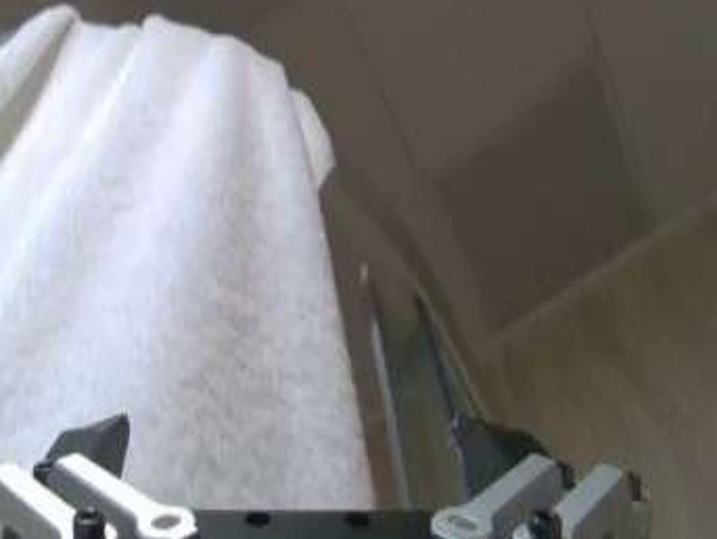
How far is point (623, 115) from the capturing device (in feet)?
3.711

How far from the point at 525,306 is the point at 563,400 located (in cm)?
15.5

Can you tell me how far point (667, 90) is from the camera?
112.4cm

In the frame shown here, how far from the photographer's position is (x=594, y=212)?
1200 mm

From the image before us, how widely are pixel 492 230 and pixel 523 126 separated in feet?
0.480

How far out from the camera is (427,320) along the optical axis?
75.8cm

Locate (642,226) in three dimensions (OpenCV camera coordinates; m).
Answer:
(0.470, -0.058, 1.223)

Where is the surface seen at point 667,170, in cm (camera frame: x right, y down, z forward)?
(49.5, -12.5, 118.4)

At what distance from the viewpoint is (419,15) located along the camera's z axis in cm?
101.3

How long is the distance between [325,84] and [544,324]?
51.9cm

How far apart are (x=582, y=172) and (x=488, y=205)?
15.4 centimetres

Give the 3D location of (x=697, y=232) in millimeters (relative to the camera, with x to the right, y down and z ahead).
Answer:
(547, -49, 1207)

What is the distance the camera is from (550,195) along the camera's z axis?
117.5 cm

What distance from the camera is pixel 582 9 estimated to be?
1047mm

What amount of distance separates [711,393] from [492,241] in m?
0.350

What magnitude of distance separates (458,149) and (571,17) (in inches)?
8.55

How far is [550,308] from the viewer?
49.83 inches

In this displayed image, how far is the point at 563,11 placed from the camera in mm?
1045
